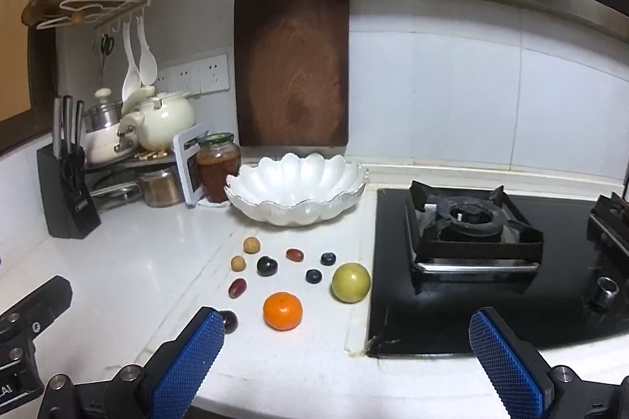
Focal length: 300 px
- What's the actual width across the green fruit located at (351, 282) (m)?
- approx. 0.047 meters
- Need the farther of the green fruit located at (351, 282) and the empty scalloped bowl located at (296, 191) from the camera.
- the empty scalloped bowl
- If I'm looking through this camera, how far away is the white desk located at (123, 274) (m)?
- approx. 0.399 meters
